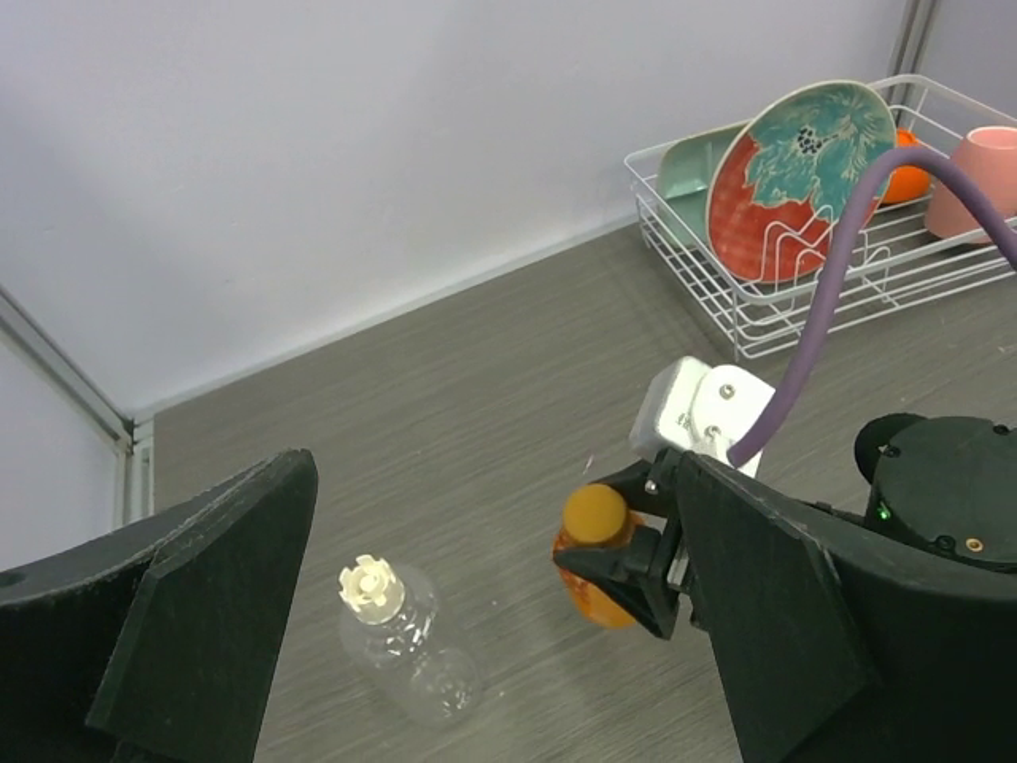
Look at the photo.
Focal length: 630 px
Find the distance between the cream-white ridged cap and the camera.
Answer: 35.1 centimeters
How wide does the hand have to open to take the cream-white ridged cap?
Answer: 3.1 centimeters
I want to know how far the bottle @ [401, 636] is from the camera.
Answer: 37.1 centimeters
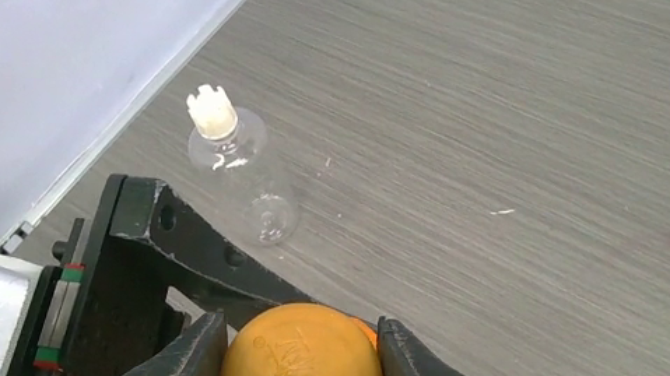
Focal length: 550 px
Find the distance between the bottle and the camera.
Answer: 44.9 centimeters
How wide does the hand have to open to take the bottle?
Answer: 5.8 centimeters
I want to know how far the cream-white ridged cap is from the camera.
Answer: 40.6 centimeters
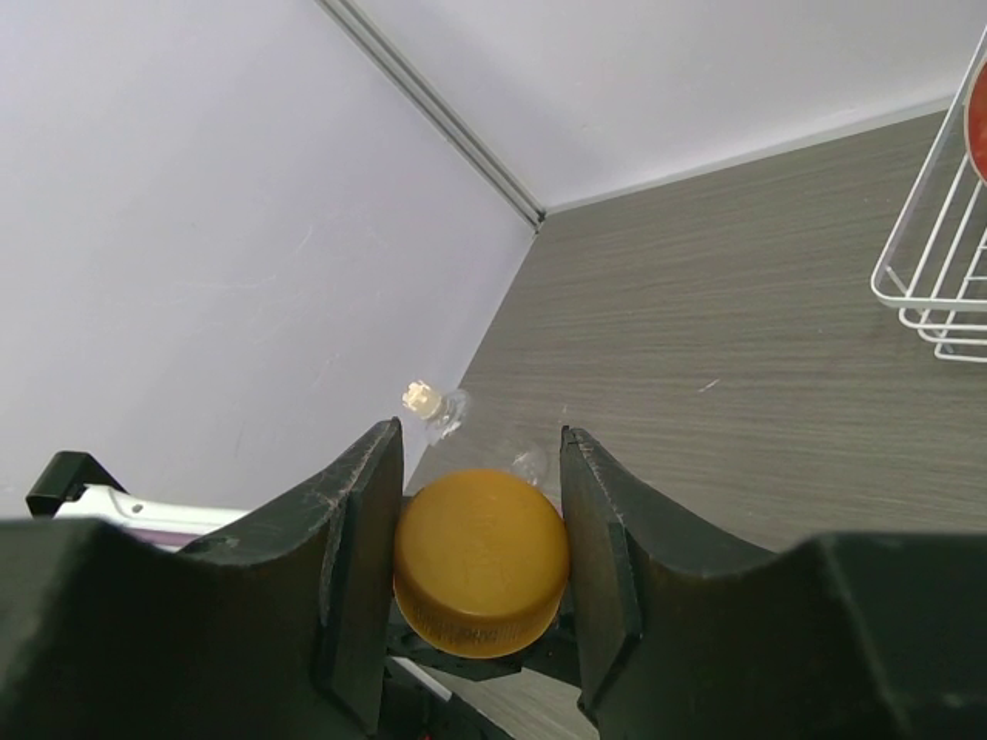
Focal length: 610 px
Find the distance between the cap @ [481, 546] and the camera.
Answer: 12.2 centimeters
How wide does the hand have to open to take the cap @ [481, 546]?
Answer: 3.5 centimeters
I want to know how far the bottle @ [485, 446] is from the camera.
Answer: 80.2 centimeters
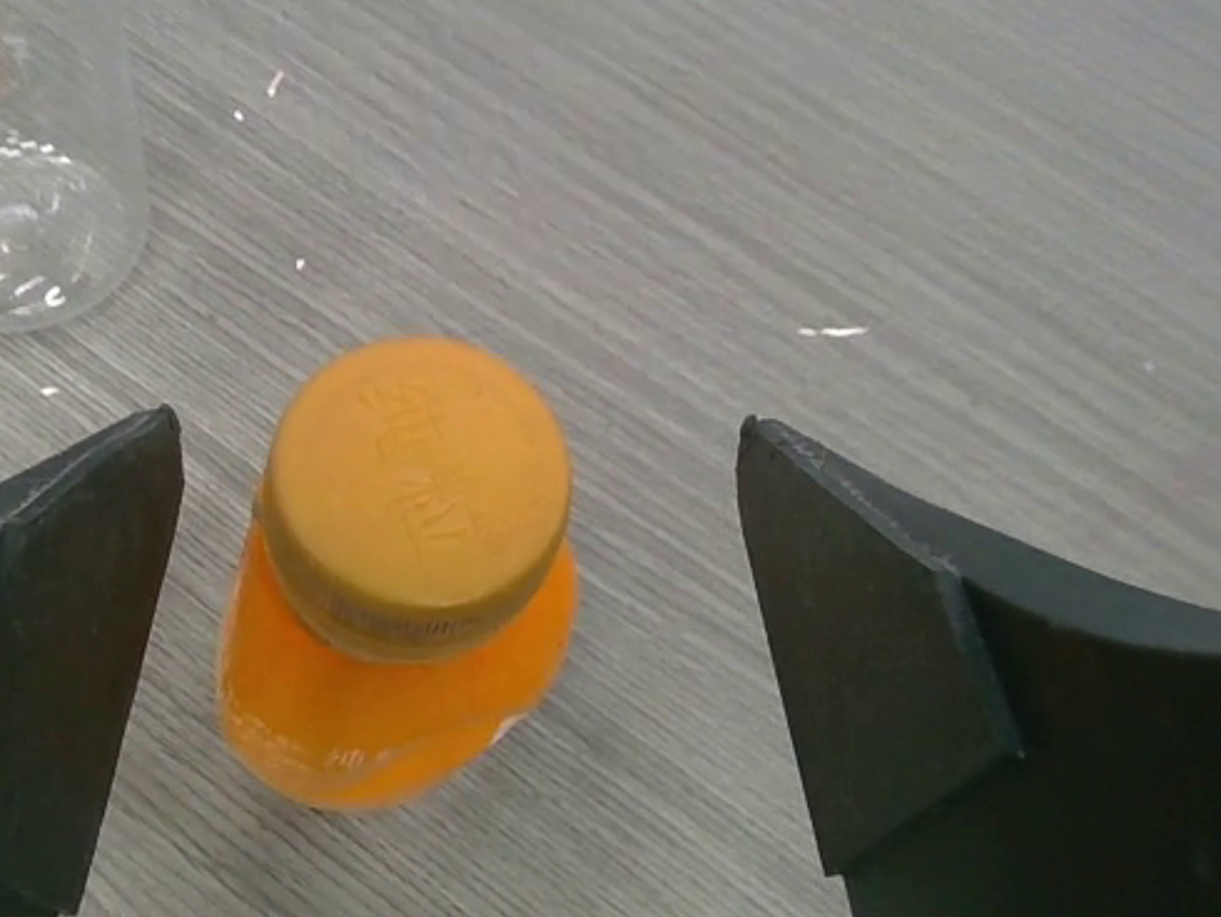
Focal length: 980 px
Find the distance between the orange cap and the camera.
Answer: 11.3 centimeters
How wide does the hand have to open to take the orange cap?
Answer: 3.6 centimeters
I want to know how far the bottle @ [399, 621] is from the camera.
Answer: 11.0 centimeters
